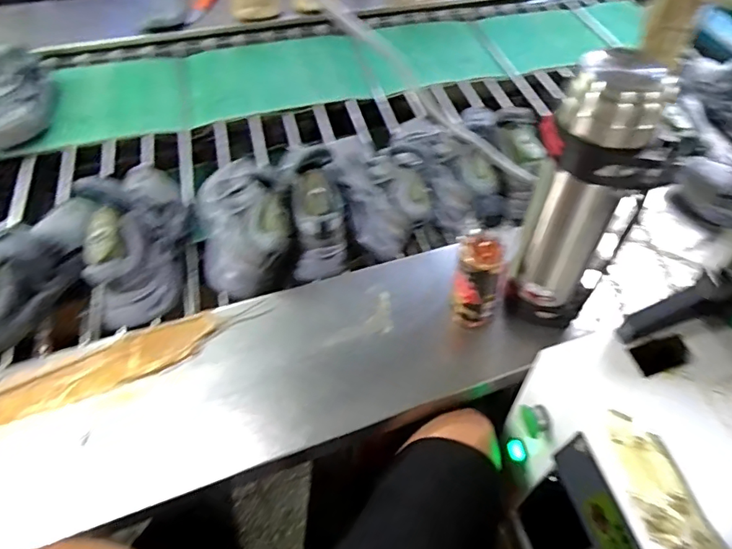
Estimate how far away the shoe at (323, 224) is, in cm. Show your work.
Opposite edges: (316, 148), (321, 280)
Physical size across the line of sight ≈ 21.0 cm
Size in the image = √((321 − 316)² + (280 − 148)²) = 132 px
Focal length ≈ 490 px
Distance = focal length × physical size ÷ size in the image = 490 × 21.0 ÷ 132 = 78.0 cm
